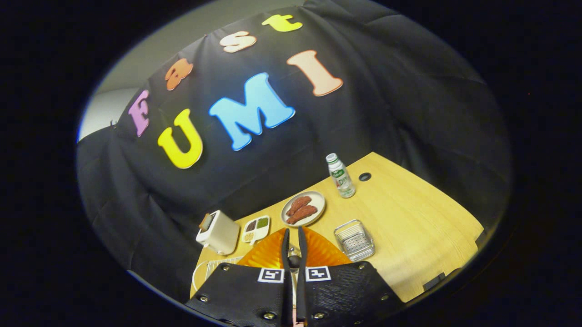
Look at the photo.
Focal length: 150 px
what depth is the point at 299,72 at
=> approximately 55.5 cm
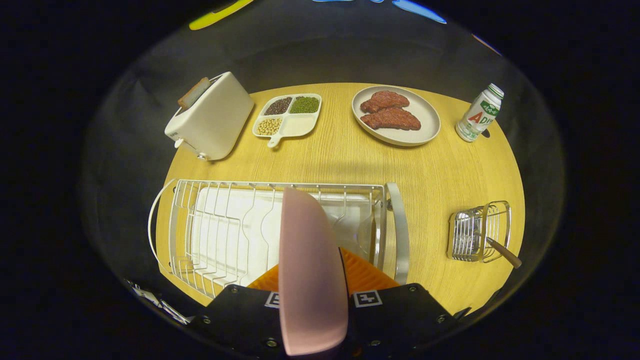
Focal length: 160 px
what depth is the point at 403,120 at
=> approximately 28.5 cm
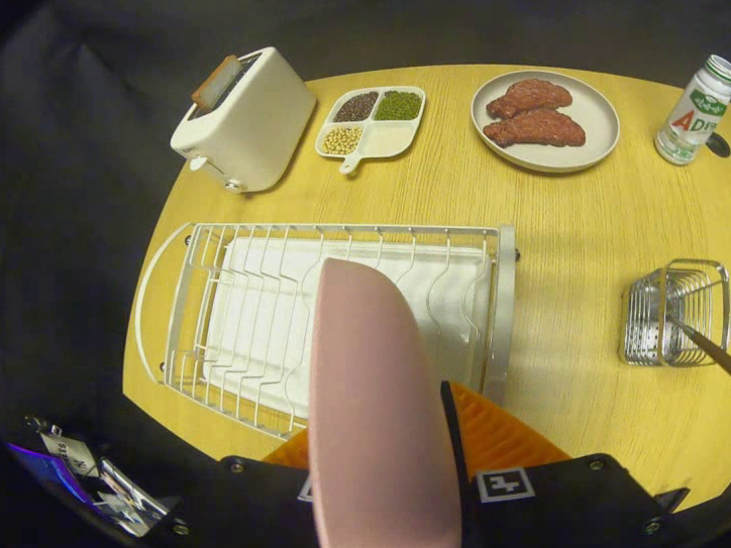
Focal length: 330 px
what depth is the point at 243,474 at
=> approximately 7.1 cm
